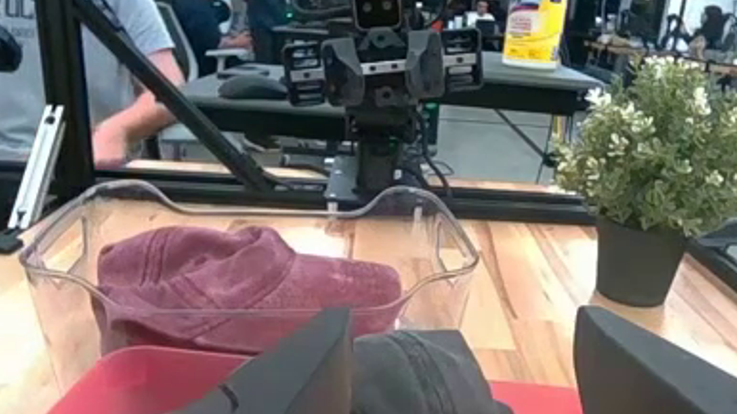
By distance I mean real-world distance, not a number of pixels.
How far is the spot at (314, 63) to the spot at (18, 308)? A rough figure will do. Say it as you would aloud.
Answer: Thirty-two centimetres.
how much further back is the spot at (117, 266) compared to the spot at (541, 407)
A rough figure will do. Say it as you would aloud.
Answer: Seven centimetres.
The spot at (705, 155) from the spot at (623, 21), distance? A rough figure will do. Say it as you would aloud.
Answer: Five hundred centimetres.
